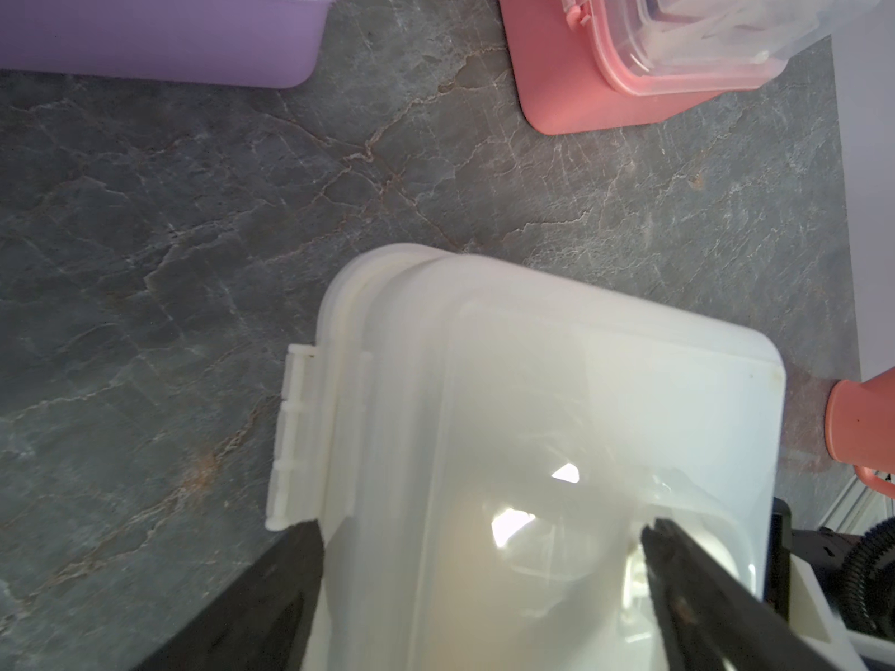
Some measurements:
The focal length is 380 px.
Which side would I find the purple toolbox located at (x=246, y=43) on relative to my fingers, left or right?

left

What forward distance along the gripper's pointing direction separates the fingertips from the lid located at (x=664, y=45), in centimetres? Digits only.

14.1

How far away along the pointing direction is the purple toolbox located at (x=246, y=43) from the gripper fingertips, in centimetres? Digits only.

9.4

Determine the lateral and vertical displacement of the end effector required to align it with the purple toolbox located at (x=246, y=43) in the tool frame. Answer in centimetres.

left: 7.9, up: 11.2

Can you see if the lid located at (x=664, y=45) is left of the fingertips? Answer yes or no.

No.

